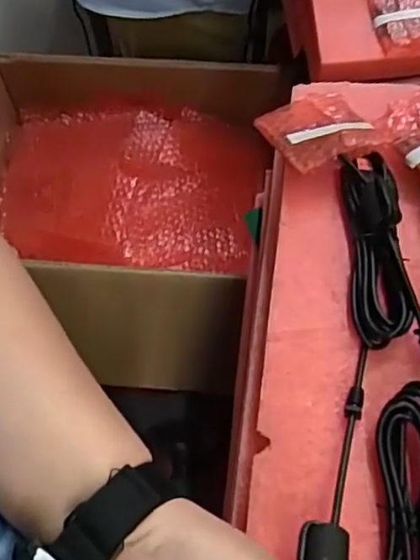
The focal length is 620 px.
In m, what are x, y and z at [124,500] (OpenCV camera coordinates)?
(-0.037, 0.095, 0.266)

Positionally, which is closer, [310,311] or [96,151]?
[310,311]

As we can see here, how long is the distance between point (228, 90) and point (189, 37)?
145 mm

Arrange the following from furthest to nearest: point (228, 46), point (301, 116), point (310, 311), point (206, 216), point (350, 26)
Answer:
point (228, 46)
point (206, 216)
point (350, 26)
point (301, 116)
point (310, 311)

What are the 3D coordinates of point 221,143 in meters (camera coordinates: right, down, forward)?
(0.016, -0.191, 0.877)

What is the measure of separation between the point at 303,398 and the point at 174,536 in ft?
0.477

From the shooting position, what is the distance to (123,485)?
0.268 metres

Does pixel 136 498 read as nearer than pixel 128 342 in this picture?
Yes

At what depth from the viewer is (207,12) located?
86.7cm

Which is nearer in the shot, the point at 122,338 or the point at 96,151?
the point at 122,338

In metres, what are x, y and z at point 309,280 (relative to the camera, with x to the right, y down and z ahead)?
(0.067, 0.000, 0.424)

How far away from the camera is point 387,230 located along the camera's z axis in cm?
41.7

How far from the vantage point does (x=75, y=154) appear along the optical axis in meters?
0.863

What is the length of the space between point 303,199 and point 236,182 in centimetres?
40.9

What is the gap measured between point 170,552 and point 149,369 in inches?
19.01

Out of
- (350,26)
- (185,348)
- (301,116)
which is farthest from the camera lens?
(185,348)

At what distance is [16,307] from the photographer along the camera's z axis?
0.306m

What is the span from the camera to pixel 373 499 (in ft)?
1.153

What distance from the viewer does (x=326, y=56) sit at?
64.2cm

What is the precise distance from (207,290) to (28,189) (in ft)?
1.064

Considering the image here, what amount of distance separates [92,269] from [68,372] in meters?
0.411

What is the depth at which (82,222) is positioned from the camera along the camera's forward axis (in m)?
0.833

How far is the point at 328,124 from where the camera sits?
0.473 metres
